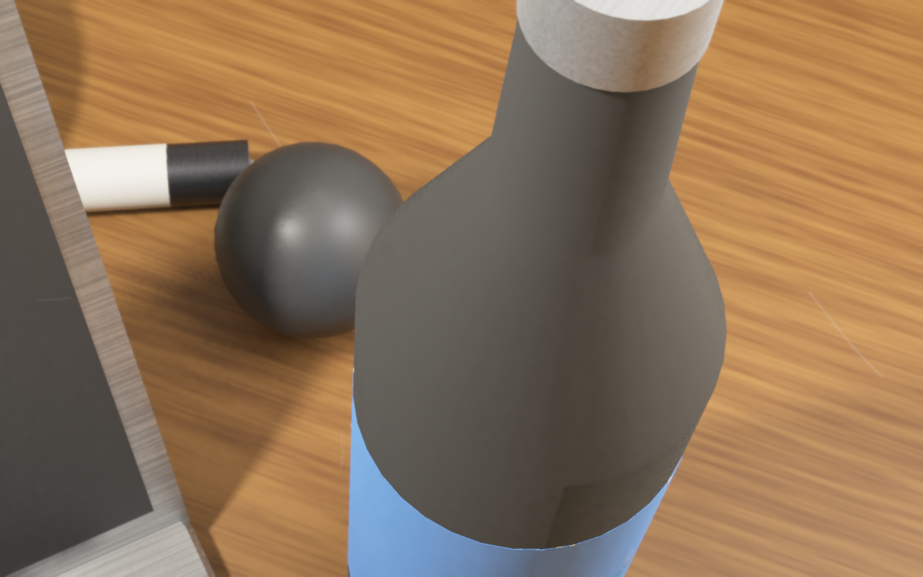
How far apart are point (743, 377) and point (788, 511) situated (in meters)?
0.048

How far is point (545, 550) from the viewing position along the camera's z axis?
13.67 inches

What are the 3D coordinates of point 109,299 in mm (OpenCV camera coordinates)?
(-92, 3, 430)

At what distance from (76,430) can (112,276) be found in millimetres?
100

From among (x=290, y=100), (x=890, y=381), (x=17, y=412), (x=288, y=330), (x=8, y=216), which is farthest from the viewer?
(x=290, y=100)

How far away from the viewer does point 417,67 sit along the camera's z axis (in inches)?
23.17

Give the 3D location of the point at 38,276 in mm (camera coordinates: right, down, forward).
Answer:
(-107, -3, 415)

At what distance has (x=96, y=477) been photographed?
462mm

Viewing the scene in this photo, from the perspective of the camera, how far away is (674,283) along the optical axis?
0.980 ft

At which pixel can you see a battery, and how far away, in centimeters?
[157,174], 53.6 centimeters

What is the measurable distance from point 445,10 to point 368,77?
42 mm

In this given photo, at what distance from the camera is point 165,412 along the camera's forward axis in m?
0.518

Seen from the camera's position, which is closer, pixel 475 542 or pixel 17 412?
pixel 475 542

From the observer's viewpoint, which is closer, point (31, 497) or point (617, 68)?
point (617, 68)

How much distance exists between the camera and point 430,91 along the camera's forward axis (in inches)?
22.98

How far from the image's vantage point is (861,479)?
0.523 meters

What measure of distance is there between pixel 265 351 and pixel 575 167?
28.6 cm

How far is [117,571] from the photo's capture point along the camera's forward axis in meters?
0.480
